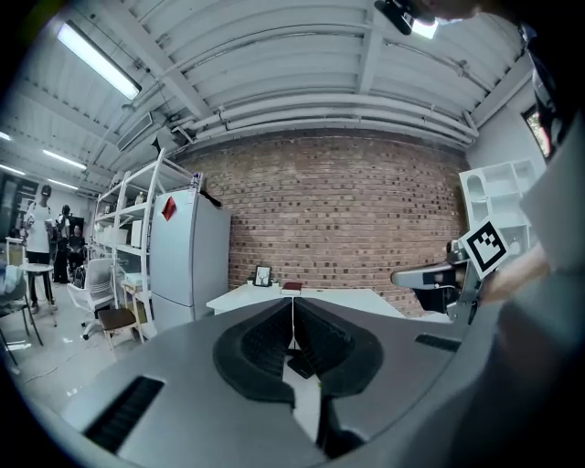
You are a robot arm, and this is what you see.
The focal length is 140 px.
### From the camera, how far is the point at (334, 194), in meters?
It's about 1.32 meters away.

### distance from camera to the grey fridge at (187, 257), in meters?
It's 0.81 meters away.

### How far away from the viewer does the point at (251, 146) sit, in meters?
About 1.54 meters.

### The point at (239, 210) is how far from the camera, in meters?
Depth: 1.45 meters.

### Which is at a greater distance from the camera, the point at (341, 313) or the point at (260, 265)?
The farther one is the point at (260, 265).

